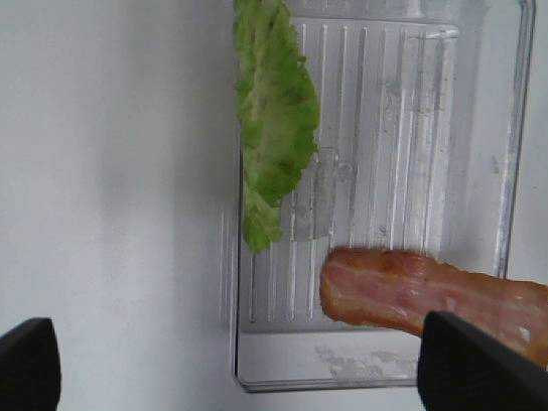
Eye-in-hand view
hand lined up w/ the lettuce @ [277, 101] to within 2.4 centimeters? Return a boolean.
False
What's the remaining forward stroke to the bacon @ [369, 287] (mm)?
149 millimeters forward.
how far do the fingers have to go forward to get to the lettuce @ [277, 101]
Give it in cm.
Estimated 15.4 centimeters.
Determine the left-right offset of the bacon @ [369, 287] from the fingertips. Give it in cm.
It's 7.7 centimeters to the right.
